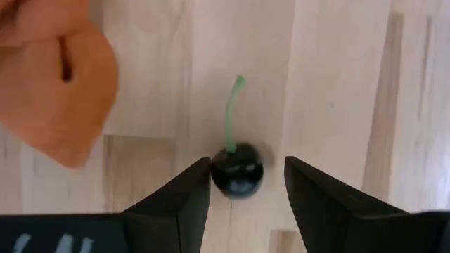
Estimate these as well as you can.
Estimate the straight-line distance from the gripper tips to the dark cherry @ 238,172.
0.5 in
